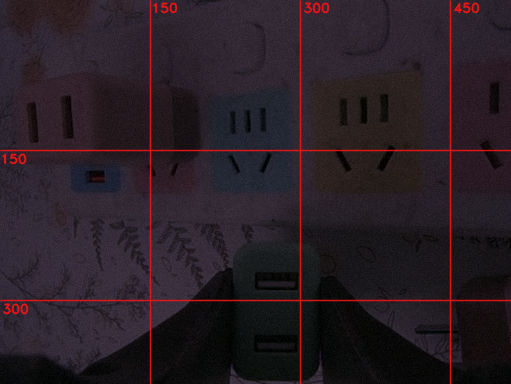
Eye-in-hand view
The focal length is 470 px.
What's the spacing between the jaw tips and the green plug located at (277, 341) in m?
0.020

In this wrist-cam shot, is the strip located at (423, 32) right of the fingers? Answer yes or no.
Yes.

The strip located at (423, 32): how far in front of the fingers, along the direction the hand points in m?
0.039

